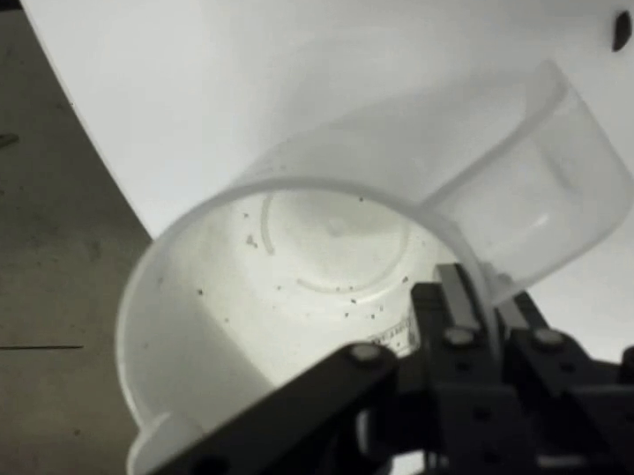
The segment joining the surface at (588, 360) and the surface at (162, 217) has a length of 18 cm.
The image puts the surface at (622, 225) at a depth of 23 cm.
In this image, the surface at (89, 16) is behind the surface at (588, 360) by roughly 11 cm.
The actual distance between the surface at (111, 137) and the surface at (622, 225) is close to 19 cm.
The surface at (373, 75) lies at roughly 22 cm from the camera.
